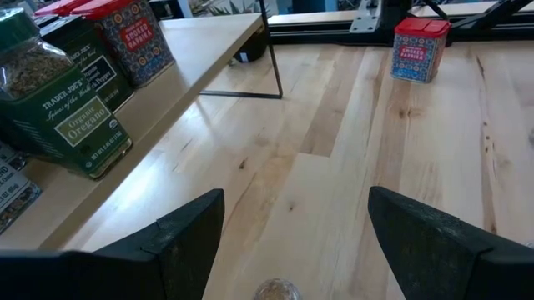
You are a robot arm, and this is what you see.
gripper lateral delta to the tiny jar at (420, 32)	8 in right
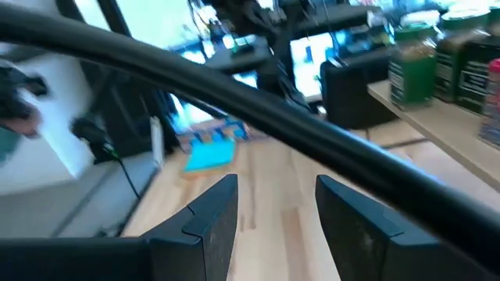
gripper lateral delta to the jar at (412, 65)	7 in right
